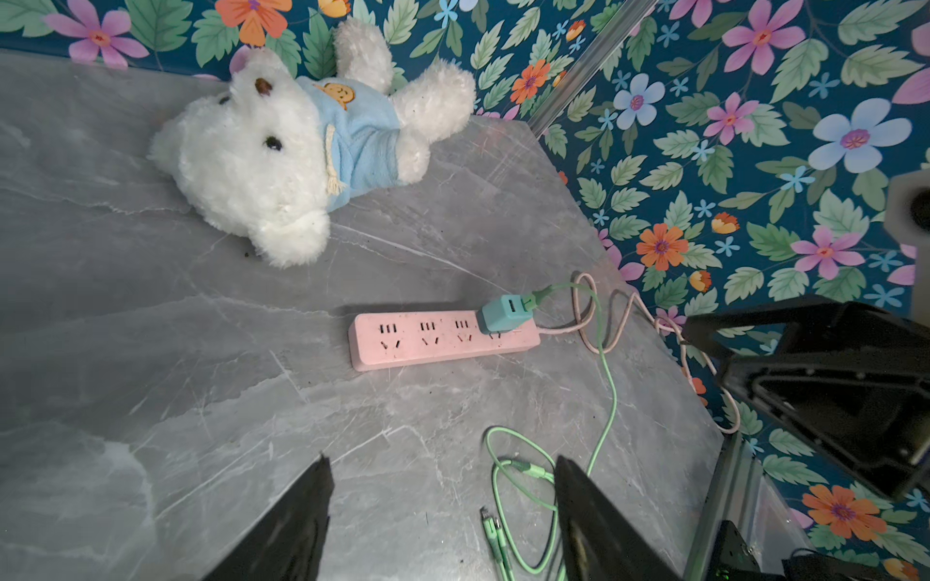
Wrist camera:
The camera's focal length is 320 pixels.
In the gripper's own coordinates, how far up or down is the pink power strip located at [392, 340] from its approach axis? down by 8.1 cm
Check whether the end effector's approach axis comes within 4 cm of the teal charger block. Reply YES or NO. NO
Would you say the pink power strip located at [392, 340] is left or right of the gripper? left
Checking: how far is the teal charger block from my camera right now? 32.3 cm
